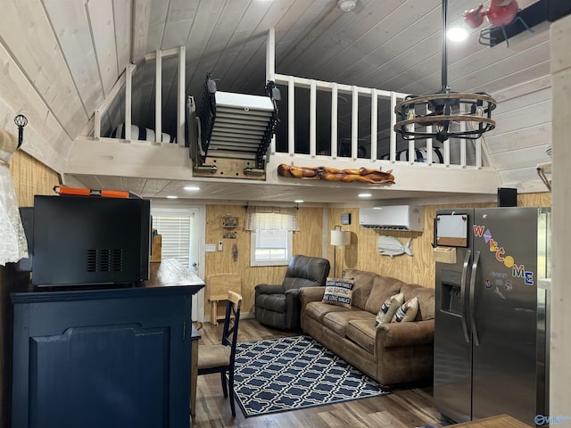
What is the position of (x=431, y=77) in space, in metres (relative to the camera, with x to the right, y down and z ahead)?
(1.30, -1.22, 3.52)

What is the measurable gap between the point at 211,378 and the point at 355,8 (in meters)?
3.72

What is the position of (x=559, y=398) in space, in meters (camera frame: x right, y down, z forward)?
(0.45, 0.31, 0.65)

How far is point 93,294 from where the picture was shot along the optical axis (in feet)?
4.50

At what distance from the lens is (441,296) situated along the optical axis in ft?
11.1

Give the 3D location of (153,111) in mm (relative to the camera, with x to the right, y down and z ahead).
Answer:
(-1549, -1205, 4605)

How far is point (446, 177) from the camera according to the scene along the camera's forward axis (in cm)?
363

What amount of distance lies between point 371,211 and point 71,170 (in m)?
3.90

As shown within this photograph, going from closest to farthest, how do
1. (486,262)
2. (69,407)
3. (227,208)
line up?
1. (69,407)
2. (486,262)
3. (227,208)

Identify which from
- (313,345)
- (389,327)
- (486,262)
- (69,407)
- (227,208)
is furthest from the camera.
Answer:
(227,208)

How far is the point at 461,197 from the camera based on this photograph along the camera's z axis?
4.20 metres

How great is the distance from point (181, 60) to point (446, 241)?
8.38ft

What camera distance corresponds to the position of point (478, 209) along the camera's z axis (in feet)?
10.2

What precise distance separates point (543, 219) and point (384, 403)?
2.12 metres

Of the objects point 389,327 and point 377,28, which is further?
point 389,327

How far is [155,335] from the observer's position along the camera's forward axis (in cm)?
146

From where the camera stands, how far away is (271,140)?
284cm

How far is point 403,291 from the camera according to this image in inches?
184

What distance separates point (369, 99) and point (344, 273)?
2.68m

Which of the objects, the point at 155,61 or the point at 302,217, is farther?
the point at 302,217

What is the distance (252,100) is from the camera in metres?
2.55

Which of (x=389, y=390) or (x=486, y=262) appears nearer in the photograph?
(x=486, y=262)

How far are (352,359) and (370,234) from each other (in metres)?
2.11
